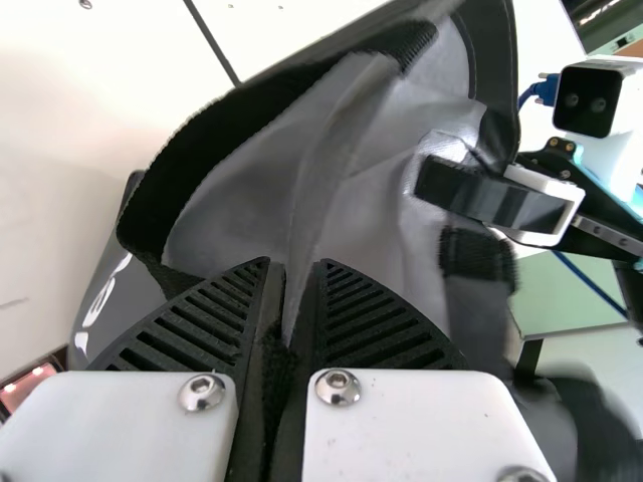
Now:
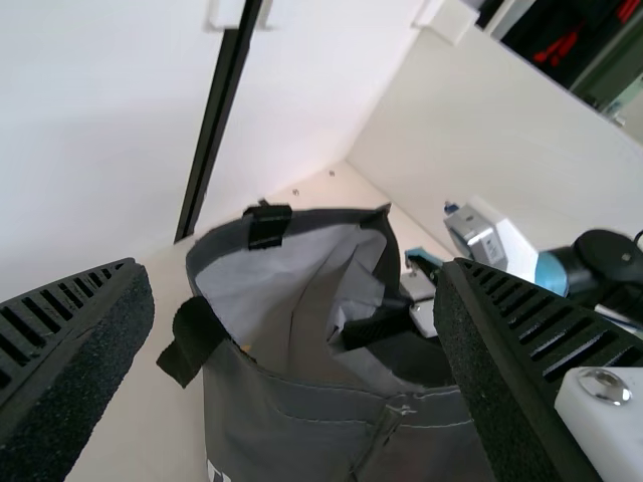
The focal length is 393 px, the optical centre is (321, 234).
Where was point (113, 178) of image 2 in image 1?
out of view
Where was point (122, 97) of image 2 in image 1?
out of view
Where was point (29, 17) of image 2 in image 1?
out of view
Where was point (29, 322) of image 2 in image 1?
on the gripper
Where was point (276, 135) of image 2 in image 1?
out of view
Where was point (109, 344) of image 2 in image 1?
on the gripper
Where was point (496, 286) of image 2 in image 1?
on the gripper
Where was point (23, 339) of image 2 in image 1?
on the gripper
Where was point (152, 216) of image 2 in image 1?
out of view
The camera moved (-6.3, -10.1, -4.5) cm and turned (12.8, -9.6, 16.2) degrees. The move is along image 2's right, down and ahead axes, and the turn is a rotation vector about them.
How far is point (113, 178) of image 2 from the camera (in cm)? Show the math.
Same point in image 1: out of view, so can't triangulate
Estimated depth ≈ 41.1 cm
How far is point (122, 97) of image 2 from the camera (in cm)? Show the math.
Same point in image 1: out of view, so can't triangulate
Estimated depth ≈ 35.0 cm
